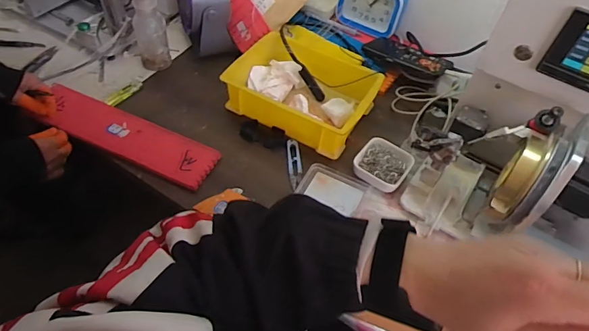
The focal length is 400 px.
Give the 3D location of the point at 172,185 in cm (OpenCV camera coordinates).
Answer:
(-18.9, 3.1, 62.0)

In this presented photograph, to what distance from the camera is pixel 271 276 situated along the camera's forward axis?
31.3 centimetres

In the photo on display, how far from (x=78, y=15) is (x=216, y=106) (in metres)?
0.42

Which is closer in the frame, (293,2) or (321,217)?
(321,217)

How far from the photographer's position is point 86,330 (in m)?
0.23

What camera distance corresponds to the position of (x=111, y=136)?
0.66m

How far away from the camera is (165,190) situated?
0.61m

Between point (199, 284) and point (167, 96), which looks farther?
point (167, 96)

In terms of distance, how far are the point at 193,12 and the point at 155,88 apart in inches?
6.30

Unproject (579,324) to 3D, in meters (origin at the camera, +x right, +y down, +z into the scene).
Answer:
(0.161, 0.090, 0.226)

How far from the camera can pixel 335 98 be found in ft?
2.46

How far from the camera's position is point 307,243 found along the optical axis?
1.036 feet

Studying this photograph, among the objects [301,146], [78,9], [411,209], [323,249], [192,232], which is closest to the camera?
[323,249]

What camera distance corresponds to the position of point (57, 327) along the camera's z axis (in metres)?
0.23

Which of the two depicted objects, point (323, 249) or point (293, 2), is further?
point (293, 2)

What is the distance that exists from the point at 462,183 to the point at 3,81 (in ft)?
2.52

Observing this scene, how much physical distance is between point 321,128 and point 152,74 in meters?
0.37

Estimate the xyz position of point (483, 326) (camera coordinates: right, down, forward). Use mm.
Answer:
(119, 102, 252)

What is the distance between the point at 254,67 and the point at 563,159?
515mm

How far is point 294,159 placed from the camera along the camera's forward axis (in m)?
0.67

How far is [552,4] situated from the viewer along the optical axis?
455 mm

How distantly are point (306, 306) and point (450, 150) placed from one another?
0.32 meters

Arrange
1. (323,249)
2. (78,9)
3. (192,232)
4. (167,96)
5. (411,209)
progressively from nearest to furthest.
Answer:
(323,249) → (192,232) → (411,209) → (167,96) → (78,9)
